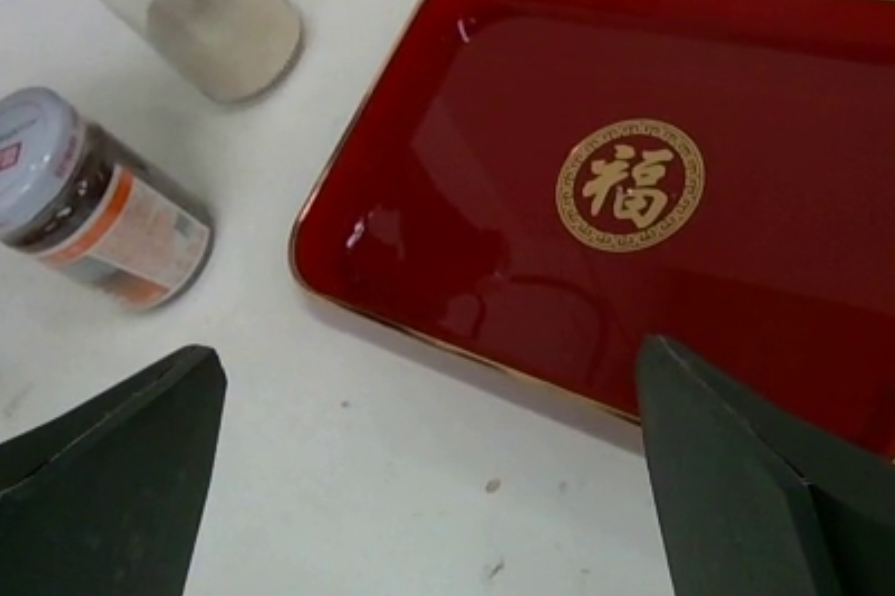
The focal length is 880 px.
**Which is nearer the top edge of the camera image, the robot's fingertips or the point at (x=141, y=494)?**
the robot's fingertips

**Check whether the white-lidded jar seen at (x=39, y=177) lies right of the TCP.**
nope

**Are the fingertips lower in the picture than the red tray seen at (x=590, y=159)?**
yep

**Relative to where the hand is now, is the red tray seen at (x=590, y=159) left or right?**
right

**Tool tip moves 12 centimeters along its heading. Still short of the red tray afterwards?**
yep

